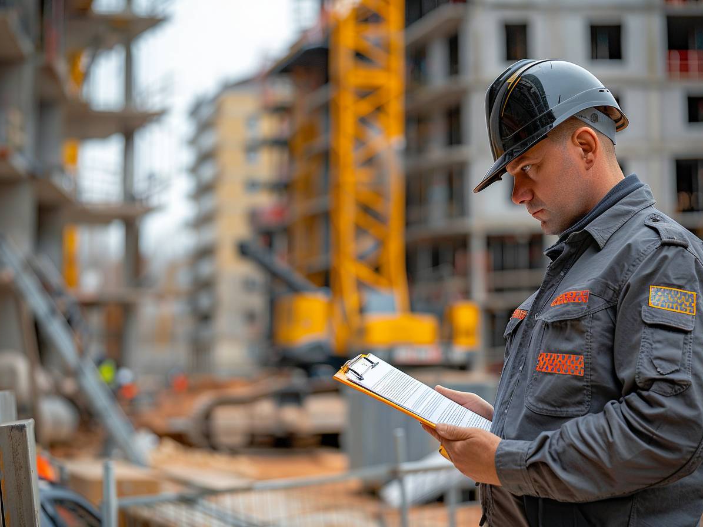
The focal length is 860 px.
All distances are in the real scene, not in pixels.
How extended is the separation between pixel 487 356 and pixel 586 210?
107ft

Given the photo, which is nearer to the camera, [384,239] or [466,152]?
[384,239]

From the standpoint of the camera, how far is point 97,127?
25332mm

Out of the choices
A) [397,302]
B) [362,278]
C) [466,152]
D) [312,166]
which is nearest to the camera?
[397,302]

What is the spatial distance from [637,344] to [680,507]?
16.4 inches

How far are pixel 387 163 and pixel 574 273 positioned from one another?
114 feet

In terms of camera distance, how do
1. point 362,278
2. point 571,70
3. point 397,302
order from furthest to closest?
point 362,278
point 397,302
point 571,70

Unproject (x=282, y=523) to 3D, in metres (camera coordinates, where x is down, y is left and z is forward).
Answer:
(2.18, 0.58, 7.19)

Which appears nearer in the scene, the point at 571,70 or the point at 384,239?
the point at 571,70

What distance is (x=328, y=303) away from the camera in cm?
2290

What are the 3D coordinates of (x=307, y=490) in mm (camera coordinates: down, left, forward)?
(2902, 555, 10938)

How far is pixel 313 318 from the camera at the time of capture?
2230 centimetres

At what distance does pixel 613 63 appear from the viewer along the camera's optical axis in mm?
33652

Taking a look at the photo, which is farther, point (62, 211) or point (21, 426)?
point (62, 211)

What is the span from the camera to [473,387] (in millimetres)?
9421

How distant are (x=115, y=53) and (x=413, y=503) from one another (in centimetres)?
2053

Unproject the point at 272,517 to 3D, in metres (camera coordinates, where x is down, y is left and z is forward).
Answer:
(2.23, 0.69, 7.51)

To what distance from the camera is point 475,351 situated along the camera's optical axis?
69.5 feet

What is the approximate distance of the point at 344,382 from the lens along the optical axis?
2108mm

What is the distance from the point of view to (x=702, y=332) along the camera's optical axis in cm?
189

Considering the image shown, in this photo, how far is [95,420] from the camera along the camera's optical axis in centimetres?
2038

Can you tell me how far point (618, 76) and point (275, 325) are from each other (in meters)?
17.6

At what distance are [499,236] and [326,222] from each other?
12.0m
